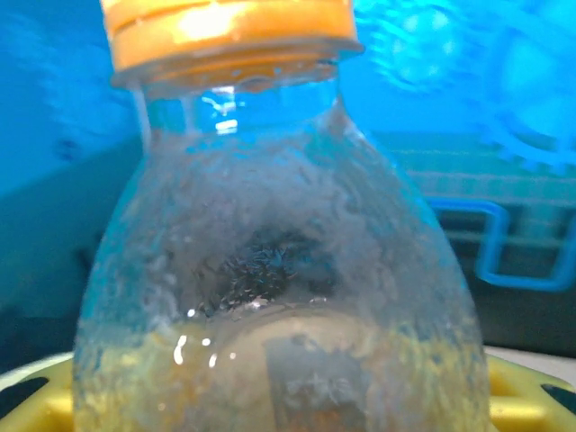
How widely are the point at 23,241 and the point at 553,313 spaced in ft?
2.610

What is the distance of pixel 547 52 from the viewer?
0.434m

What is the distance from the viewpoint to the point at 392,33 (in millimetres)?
465

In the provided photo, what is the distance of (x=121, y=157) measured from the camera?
0.528 m

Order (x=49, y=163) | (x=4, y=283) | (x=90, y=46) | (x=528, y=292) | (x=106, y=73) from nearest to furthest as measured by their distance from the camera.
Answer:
(x=4, y=283) < (x=49, y=163) < (x=90, y=46) < (x=106, y=73) < (x=528, y=292)

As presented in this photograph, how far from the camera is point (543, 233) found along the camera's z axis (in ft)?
1.770

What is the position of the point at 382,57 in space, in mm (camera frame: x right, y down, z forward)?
(131, -218, 481)

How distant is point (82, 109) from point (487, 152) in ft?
1.843

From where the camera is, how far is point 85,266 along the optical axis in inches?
18.90

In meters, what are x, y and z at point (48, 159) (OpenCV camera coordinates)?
(-0.284, -0.066, 0.410)

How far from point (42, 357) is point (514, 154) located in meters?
0.681

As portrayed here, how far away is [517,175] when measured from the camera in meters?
0.509

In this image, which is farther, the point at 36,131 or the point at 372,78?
the point at 372,78

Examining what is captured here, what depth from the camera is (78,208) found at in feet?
1.512

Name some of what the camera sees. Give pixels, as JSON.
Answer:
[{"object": "clear orange-capped bottle", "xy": [279, 270]}]

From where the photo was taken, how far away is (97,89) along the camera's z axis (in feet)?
1.549

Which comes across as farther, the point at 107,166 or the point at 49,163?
the point at 107,166

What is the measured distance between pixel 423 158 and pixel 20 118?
52.0 cm
